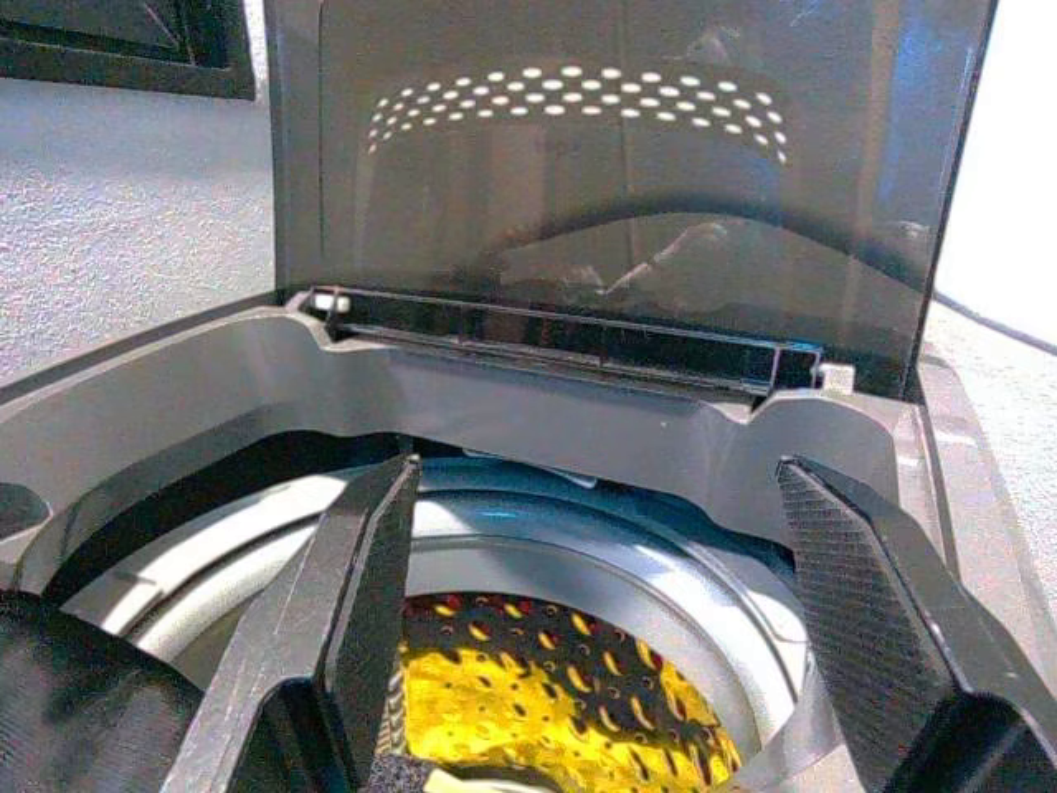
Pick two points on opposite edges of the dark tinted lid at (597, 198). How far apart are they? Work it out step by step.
True size ≈ 40.0 cm
Edges: (278, 198), (947, 198)
Size in the image = 947 − 278 = 669 px
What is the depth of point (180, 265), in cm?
55.4
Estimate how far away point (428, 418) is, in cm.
44.4
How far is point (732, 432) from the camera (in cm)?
33.7
